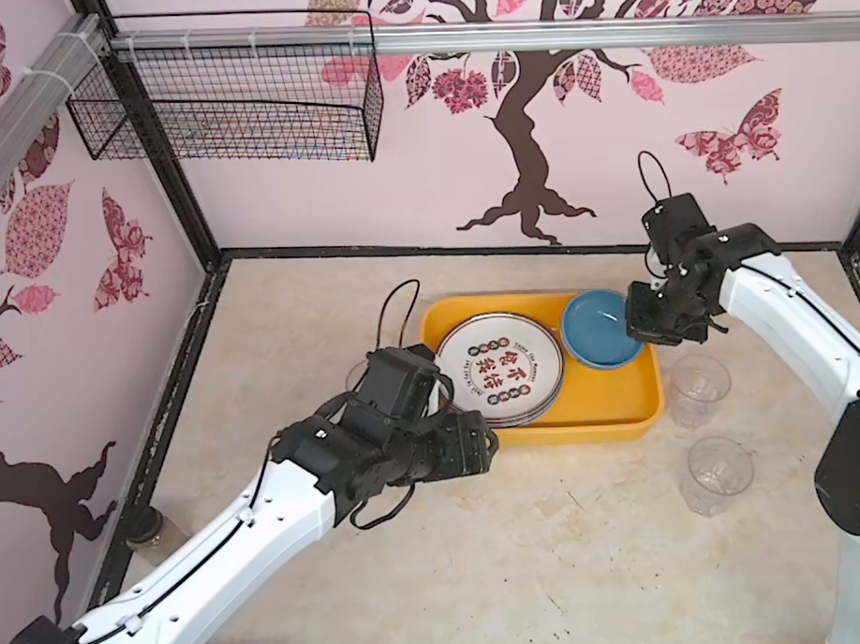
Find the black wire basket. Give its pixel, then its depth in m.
(290, 102), 0.811 m
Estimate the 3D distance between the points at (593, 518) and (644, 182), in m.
0.46
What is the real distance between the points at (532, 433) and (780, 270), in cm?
45.8
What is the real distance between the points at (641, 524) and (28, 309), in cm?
81.5
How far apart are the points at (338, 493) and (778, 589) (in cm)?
61.1
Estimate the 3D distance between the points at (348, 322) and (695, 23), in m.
0.71
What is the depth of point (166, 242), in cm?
114.7
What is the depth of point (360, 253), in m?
1.27
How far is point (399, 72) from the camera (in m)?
1.02
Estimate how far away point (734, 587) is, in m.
0.87
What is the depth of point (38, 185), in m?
0.83
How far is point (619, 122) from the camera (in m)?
1.09
